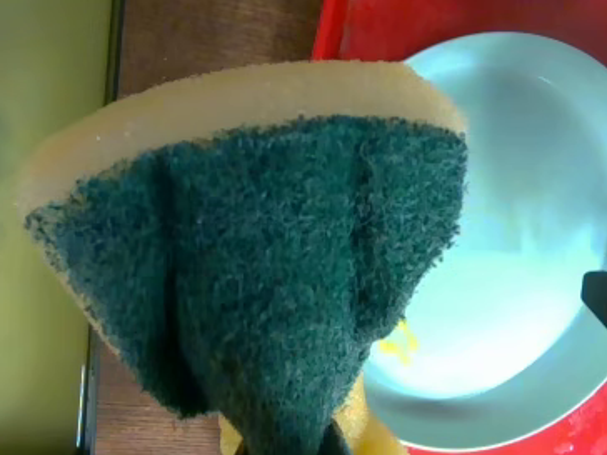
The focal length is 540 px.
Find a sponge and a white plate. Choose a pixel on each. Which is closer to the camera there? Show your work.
Sponge: at (239, 207), depth ~ 6.5 cm
White plate: at (502, 355), depth ~ 27.2 cm
Depths: 6.5 < 27.2
Answer: sponge
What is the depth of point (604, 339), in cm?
27.1
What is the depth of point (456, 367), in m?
0.268
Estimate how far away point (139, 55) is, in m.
0.211
